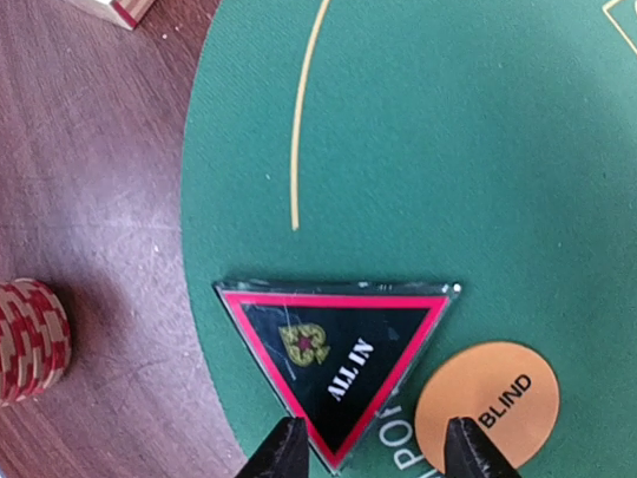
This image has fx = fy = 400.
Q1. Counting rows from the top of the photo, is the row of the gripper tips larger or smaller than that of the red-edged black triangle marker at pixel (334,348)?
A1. larger

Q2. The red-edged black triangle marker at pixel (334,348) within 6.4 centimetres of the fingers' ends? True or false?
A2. true

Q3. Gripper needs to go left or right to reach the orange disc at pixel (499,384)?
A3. right

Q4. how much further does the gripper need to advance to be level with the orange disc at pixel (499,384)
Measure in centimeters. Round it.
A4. 2 centimetres

